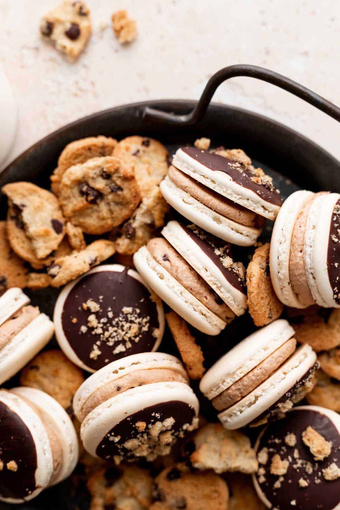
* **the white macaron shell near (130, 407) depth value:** 27.1 centimeters
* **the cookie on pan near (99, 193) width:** 3.3 centimeters
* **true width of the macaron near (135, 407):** 4.5 centimeters
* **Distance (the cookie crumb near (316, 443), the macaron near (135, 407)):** 7.4 centimeters
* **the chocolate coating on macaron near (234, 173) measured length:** 4.2 centimeters
